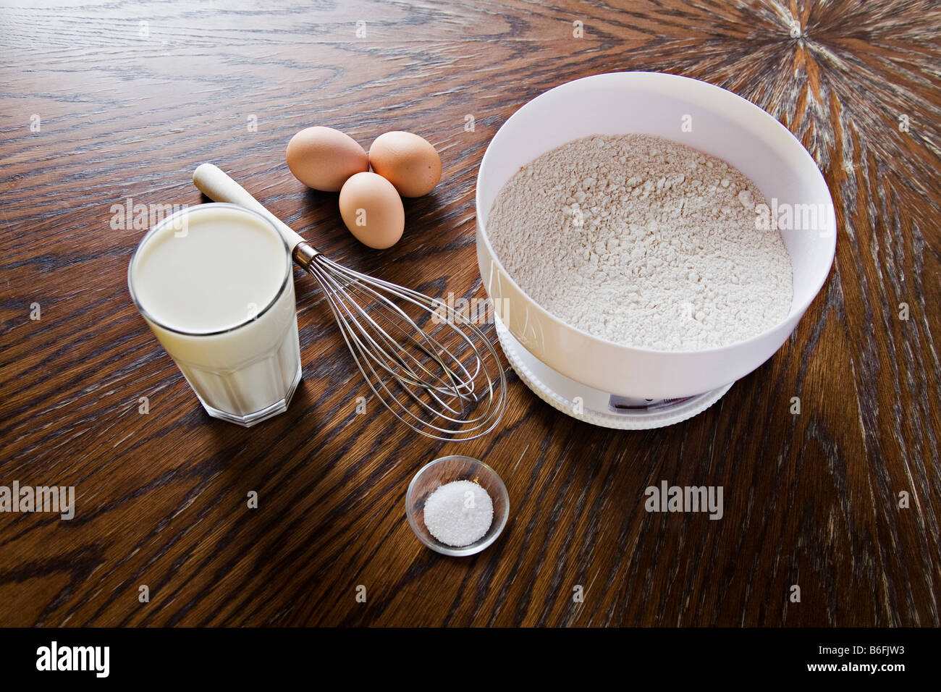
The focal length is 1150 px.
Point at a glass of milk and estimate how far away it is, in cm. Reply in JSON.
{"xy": [222, 307], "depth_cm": 65.5}
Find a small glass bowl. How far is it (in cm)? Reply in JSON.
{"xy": [448, 475], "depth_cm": 72.3}
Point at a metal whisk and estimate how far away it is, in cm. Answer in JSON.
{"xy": [396, 336], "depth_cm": 77.2}
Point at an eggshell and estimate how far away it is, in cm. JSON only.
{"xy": [325, 158], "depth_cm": 79.2}
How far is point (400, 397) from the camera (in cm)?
75.2
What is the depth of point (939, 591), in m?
0.700
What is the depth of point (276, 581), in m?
0.692
